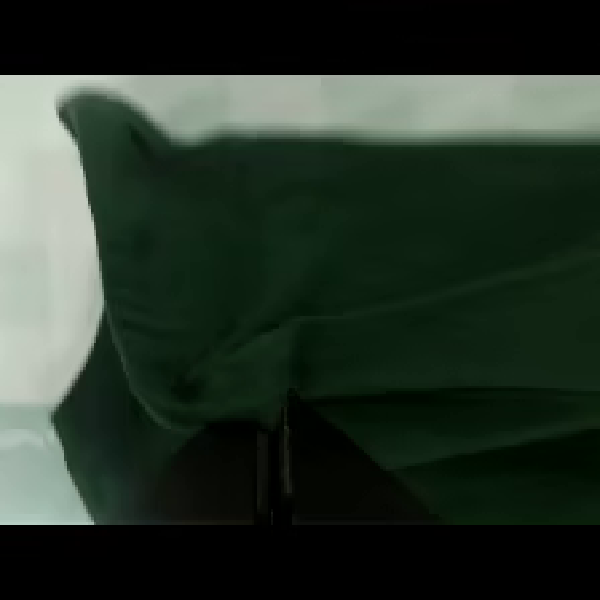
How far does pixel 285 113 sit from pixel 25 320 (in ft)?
0.49

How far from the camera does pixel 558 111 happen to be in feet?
0.88

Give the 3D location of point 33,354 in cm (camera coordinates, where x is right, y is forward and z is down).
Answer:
(-11.3, 29.7, 2.1)

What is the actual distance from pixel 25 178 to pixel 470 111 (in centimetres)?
19.1

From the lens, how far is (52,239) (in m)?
0.28

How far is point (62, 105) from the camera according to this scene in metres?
0.27

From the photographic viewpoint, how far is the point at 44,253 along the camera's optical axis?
28.5 centimetres

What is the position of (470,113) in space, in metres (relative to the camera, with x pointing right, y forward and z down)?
(0.080, 0.270, -0.083)

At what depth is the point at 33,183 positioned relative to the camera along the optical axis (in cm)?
27.8

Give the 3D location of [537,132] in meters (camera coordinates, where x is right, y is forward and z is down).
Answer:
(0.108, 0.269, -0.075)

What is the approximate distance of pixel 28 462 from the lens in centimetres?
31.0

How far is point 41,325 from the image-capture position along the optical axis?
29.3 centimetres

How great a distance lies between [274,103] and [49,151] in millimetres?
98

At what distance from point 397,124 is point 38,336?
185mm

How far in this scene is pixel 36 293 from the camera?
11.39 inches

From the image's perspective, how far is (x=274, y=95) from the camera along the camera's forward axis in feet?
0.89

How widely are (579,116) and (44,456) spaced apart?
0.935 feet

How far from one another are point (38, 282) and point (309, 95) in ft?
0.47
